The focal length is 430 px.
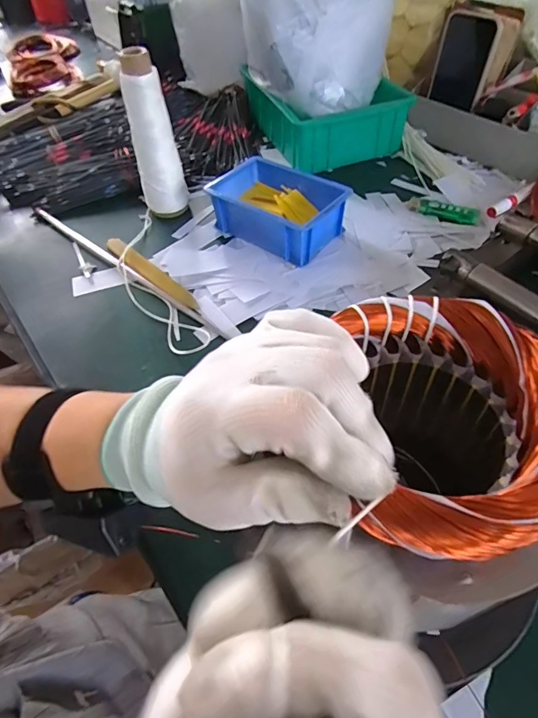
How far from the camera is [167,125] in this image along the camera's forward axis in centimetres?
49.4

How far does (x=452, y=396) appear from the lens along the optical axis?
246mm

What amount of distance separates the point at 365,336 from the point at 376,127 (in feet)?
1.590

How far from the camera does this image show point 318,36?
52.9cm

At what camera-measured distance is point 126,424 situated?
0.230 metres

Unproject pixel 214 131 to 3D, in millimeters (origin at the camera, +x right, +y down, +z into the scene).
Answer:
(-86, -357, 666)

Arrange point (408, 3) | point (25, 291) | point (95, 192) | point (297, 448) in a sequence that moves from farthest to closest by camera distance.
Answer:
1. point (408, 3)
2. point (95, 192)
3. point (25, 291)
4. point (297, 448)

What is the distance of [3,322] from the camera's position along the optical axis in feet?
5.255

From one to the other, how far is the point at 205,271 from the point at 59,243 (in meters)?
0.205

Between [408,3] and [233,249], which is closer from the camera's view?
[233,249]

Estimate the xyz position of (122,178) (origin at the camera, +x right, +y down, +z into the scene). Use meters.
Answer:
(-0.202, -0.248, 0.585)

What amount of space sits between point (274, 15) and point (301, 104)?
0.099 m

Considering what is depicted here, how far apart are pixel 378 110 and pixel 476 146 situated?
14.9cm

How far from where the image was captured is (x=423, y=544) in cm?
15.6

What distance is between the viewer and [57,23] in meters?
1.109

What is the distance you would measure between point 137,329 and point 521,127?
0.538 meters

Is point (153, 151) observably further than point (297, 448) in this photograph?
Yes

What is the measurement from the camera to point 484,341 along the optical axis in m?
0.212

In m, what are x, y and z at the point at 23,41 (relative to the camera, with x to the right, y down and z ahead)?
(-0.591, -0.764, 1.024)

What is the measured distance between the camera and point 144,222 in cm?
55.6

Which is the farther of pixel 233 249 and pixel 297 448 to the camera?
pixel 233 249

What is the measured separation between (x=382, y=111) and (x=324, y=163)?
3.82 inches

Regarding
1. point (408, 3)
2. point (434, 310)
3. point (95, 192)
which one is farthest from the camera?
point (408, 3)
